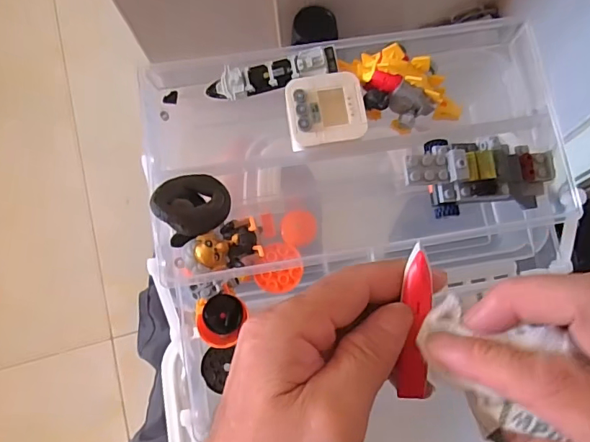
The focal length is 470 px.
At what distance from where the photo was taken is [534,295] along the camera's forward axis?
190 millimetres

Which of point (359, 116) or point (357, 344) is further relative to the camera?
point (359, 116)

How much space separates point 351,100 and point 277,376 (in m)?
0.153

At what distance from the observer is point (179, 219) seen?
24.6 centimetres

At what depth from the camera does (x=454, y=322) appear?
0.216 m

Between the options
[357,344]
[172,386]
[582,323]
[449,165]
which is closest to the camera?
[582,323]

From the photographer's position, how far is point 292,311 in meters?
0.201

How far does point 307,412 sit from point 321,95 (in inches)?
6.48

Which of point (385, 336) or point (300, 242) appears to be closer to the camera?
point (385, 336)

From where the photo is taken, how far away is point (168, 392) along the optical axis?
0.290 metres

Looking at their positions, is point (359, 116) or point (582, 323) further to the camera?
point (359, 116)

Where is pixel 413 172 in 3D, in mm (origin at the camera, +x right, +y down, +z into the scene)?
(62, -25, 241)

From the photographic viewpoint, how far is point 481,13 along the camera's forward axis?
0.775m

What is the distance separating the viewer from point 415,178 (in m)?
0.240

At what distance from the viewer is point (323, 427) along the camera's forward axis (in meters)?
0.174

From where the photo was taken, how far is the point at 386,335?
213 mm

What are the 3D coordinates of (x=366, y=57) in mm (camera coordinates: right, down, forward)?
(40, -91, 260)

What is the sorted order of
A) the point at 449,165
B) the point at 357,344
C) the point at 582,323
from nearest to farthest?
the point at 582,323, the point at 357,344, the point at 449,165

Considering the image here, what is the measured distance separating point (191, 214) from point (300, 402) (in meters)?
0.115

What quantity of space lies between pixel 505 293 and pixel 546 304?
1.7 centimetres

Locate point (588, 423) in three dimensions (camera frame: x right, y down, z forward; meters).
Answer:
(0.103, 0.071, 0.161)

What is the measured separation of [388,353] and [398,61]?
0.152 meters

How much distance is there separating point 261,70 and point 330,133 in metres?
0.056
